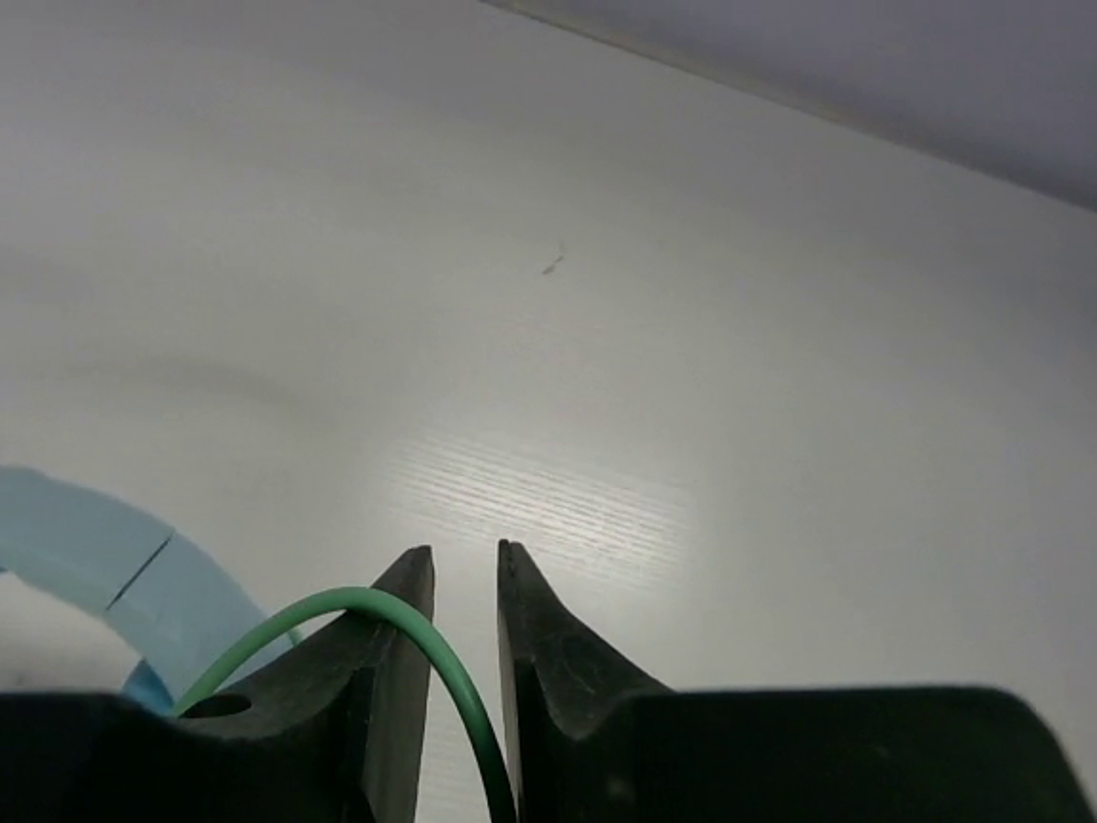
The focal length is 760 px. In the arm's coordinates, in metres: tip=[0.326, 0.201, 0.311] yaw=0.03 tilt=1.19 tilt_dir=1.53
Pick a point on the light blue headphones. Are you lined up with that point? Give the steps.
Light blue headphones: pixel (79, 543)
Going straight down, the gripper lands at: (398, 653)
Gap right in the picture ≈ -0.092 m
Gap up in the picture ≈ 0.013 m
Picture right, in the arm's axes = (cos(yaw), sin(yaw)) = (cos(0.03), sin(0.03)) = (1.000, 0.030)
Picture up, in the arm's axes = (-sin(yaw), cos(yaw)) = (-0.030, 1.000)
Move = gap right × picture right + gap up × picture up = -0.092 × (1.000, 0.030) + 0.013 × (-0.030, 1.000) = (-0.092, 0.010) m
New position = tip + move = (0.326, 0.201) + (-0.092, 0.010) = (0.234, 0.211) m
Length of the move = √((-0.092)² + 0.010²) = 0.093 m
Lined up (within 0.02 m)? 0.093 ≥ 0.02, so no
